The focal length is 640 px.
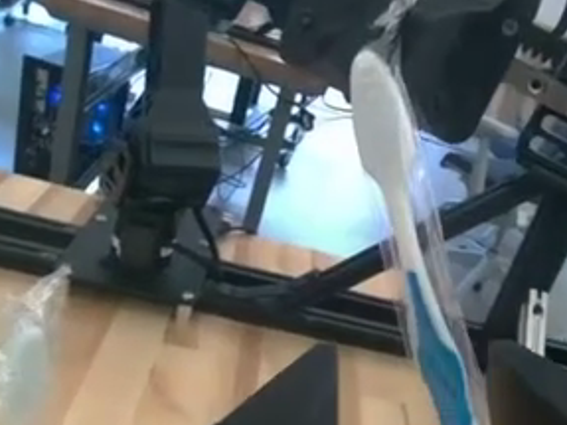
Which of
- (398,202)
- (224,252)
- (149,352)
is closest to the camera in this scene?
(398,202)

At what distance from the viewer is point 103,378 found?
0.502 meters

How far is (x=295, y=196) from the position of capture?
9.213 feet

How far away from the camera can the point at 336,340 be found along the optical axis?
0.620m

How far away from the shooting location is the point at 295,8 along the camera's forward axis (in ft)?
0.699

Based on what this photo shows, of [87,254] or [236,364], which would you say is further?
[87,254]

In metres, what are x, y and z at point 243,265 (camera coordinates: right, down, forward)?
(-0.039, 0.055, 0.665)

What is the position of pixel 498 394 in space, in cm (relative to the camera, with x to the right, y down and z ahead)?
(3.3, 2.8, 9.4)

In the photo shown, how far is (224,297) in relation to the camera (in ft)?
1.997

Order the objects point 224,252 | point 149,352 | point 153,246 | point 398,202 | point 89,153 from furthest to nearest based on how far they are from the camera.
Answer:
point 89,153 → point 224,252 → point 153,246 → point 149,352 → point 398,202

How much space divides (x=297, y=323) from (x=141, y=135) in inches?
8.82

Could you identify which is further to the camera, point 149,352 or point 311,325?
point 311,325

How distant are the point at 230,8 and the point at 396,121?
0.116 metres

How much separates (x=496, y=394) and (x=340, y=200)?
2.801m

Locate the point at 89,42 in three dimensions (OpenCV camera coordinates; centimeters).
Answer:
(-51.3, -45.4, 182.8)

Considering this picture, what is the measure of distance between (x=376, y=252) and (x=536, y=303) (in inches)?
6.36

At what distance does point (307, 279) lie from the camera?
614mm

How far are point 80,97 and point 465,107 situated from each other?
1.806 metres

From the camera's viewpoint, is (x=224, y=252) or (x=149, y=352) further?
(x=224, y=252)

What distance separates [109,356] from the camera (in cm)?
52.5

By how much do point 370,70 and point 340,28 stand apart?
0.064m

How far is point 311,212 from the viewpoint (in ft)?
8.841

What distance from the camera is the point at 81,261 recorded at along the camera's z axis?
1.962 ft
